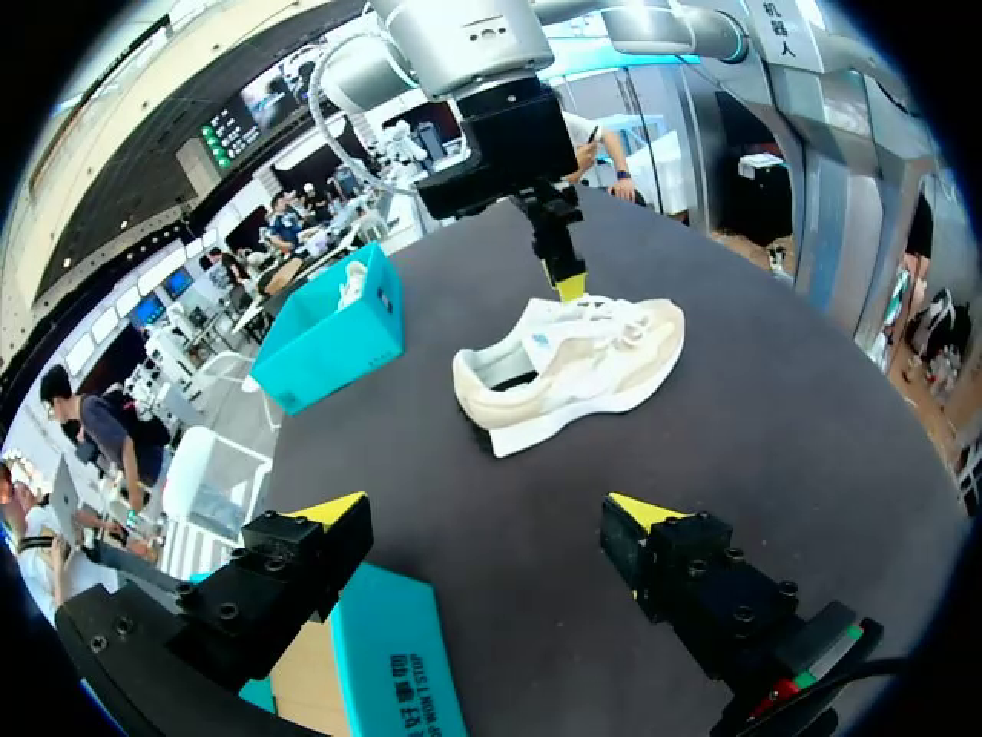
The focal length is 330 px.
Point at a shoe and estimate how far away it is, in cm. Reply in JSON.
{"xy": [591, 353], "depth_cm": 30.4}
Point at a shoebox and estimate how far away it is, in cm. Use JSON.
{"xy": [322, 346], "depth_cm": 52.9}
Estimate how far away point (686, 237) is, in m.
0.516
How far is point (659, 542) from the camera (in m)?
0.068
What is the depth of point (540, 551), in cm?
27.5
